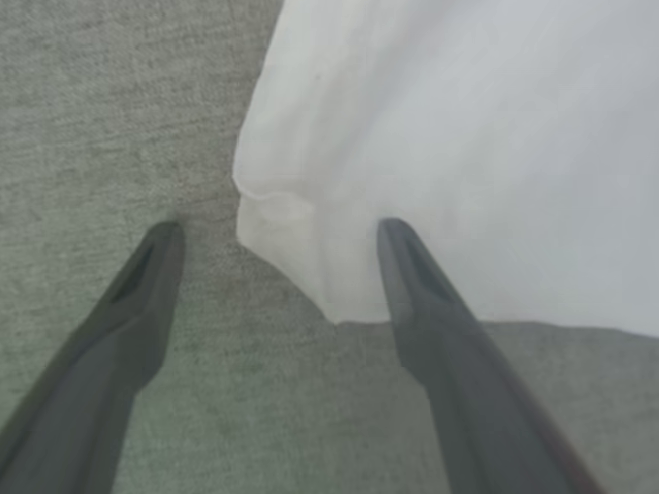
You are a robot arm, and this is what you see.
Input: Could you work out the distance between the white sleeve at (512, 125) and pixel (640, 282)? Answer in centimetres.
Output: 4.9
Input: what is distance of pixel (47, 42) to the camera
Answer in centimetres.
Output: 10.3
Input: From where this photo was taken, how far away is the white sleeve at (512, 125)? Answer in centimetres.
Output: 11.1
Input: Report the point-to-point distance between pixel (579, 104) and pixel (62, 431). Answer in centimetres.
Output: 11.8
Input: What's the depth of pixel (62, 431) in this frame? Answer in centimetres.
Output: 6.1
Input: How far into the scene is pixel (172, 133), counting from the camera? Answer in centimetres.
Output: 10.6
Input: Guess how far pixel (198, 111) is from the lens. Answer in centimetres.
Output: 10.6
